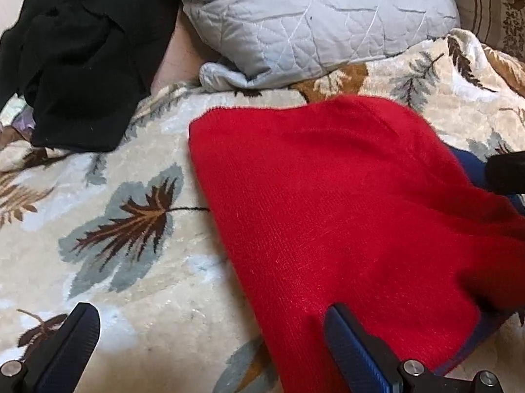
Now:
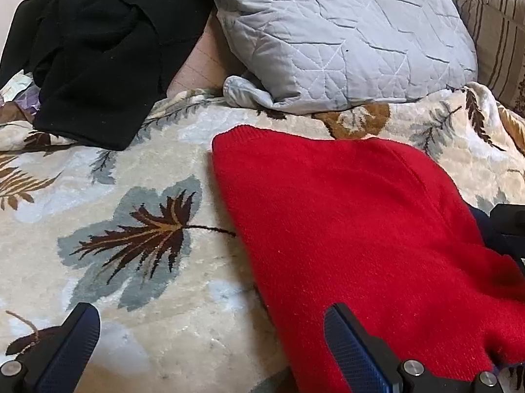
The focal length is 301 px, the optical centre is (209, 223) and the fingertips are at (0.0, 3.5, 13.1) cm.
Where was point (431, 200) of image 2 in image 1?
[404, 145]
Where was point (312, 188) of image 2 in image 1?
[280, 154]
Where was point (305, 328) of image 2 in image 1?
[277, 293]
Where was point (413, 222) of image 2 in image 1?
[383, 169]
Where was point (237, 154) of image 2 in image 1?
[209, 135]
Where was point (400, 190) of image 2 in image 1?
[368, 140]
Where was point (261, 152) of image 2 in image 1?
[231, 129]
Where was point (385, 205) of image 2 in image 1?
[352, 157]
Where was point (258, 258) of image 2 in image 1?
[229, 229]
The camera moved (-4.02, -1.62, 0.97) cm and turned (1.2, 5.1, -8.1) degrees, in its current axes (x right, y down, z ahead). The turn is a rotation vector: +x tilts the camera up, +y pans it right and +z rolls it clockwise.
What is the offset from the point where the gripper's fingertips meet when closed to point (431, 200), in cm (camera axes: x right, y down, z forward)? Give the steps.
Match in image 1: (404, 145)
Lens distortion: too large to triangulate
Depth ≈ 19.4 cm
Right of the camera ≈ 17.9 cm
Down from the camera ≈ -1.8 cm
From the fingertips = (right, down, depth) − fingertips = (17.9, -1.8, 19.4) − (0.0, 3.5, 13.1) = (17.9, -5.3, 6.3) cm
Would the fingertips close on that exact spot? no
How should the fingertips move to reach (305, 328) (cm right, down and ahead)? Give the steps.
Match in image 1: (277, 293)
Lens distortion: too large to triangulate
Depth ≈ 14.3 cm
Right of the camera ≈ 5.0 cm
Down from the camera ≈ 5.5 cm
From the fingertips = (right, down, depth) − fingertips = (5.0, 5.5, 14.3) − (0.0, 3.5, 13.1) = (5.0, 2.0, 1.2) cm
Would the fingertips close on that exact spot? no
